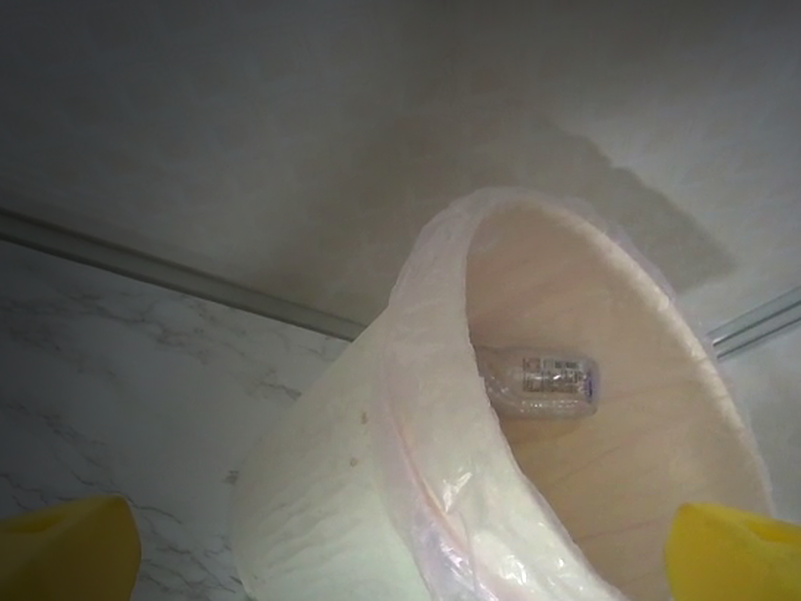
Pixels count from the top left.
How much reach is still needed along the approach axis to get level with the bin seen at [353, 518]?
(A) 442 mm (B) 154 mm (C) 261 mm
B
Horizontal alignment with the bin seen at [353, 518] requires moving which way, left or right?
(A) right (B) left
B
